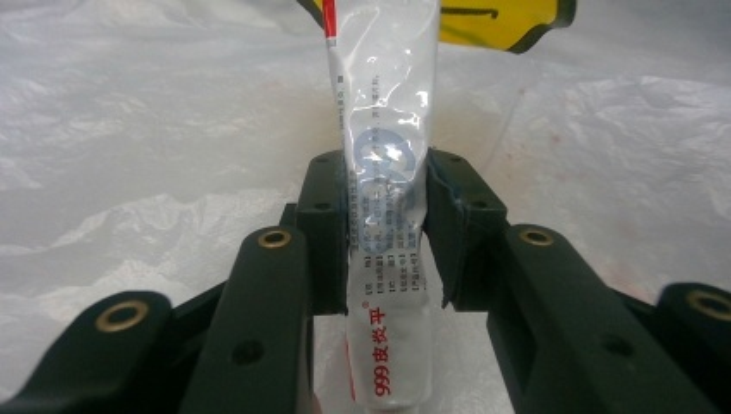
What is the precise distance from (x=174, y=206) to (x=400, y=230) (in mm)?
91

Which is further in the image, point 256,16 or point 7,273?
point 256,16

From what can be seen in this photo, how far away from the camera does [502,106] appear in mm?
201

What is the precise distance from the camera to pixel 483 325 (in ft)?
0.423

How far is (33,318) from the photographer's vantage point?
0.114 meters

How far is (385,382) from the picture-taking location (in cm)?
9.3

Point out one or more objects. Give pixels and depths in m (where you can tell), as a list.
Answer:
- yellow packet [504, 21]
- silver tube [385, 199]: 0.096 m

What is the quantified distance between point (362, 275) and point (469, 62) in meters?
0.169

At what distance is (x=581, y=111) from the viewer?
205mm

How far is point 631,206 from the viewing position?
0.169 m

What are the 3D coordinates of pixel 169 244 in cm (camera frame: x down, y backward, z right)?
(1.3, -13.3, -7.0)

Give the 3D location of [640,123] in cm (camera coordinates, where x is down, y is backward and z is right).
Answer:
(-4.6, -20.4, 15.1)

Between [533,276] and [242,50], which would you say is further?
[242,50]

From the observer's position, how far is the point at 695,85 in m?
0.229

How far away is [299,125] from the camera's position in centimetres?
17.3

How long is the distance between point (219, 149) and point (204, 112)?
19 millimetres

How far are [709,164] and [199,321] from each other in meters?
0.243

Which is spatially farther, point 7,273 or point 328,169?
point 7,273
